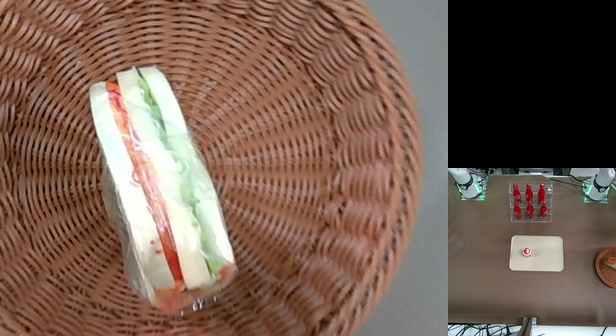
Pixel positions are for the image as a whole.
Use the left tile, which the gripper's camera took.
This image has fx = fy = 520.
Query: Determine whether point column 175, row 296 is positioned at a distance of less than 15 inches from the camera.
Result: yes
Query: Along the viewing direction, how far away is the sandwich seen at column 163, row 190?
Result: It's roughly 263 millimetres from the lens.
